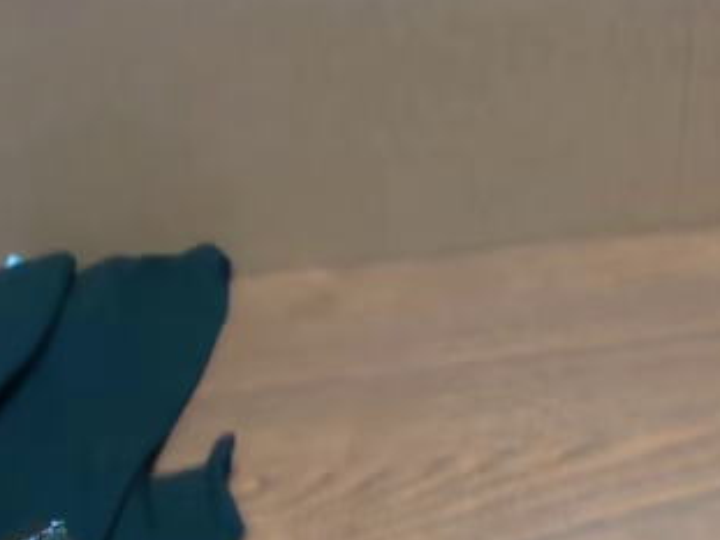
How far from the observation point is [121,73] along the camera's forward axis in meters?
0.557

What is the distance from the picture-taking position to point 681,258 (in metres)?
0.559

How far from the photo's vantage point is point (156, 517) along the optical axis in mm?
375

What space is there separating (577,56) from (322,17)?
0.187m

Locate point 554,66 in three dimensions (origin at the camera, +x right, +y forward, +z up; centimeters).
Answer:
(14.5, 55.1, 15.1)

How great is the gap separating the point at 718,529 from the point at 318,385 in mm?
245

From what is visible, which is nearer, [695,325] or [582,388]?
[582,388]

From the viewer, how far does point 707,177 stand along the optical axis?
59.1cm

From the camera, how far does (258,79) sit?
0.558 metres

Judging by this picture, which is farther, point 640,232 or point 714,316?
point 640,232

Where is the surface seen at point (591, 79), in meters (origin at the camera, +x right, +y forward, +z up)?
(0.175, 0.555, 0.143)

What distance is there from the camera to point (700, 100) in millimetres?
563

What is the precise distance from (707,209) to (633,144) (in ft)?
0.304

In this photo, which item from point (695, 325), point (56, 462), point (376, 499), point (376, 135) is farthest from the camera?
point (376, 135)

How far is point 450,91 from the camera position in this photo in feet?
1.837

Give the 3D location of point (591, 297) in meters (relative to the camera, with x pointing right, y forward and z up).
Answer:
(0.166, 0.523, -0.020)

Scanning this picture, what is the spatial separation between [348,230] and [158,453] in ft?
0.816

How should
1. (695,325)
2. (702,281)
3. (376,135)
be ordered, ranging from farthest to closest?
(376,135), (702,281), (695,325)

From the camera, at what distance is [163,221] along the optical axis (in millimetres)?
612

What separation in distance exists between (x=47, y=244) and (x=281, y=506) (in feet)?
1.137

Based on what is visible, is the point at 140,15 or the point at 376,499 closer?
the point at 376,499

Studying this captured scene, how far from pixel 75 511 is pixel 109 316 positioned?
195 millimetres

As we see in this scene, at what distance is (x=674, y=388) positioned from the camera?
1.361ft
